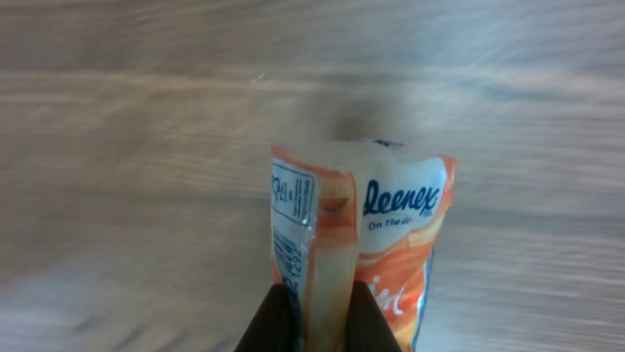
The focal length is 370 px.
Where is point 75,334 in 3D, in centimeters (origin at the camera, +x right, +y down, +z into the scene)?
(-16.4, 11.0, 24.9)

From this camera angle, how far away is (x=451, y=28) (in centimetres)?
18.1

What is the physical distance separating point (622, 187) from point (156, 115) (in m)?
0.25

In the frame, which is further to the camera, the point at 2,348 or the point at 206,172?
the point at 2,348

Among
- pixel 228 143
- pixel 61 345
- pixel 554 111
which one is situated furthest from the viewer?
pixel 61 345

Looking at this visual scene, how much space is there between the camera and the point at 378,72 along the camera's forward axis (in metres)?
0.19

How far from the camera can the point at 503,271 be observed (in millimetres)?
192

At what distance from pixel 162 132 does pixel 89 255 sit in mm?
100

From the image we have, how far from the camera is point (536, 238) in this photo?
18.6 centimetres

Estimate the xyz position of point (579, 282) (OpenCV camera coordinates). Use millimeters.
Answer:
(136, 55, 185)

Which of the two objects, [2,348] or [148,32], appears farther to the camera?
[2,348]

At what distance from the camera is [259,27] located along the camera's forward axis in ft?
0.65

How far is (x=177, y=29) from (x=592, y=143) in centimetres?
22.6

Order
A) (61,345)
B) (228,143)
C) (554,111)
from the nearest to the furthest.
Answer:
(554,111), (228,143), (61,345)

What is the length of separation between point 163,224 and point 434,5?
0.20 metres

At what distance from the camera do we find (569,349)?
0.19 metres

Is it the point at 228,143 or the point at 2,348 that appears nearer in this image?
the point at 228,143

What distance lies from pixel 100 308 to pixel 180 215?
9.2 cm

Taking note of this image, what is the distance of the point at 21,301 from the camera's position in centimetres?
25.4

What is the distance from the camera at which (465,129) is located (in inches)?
7.31

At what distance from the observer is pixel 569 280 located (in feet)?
0.61

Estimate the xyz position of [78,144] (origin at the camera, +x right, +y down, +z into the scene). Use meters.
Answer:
(-0.149, -0.020, 0.229)

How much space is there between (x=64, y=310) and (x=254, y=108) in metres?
0.20
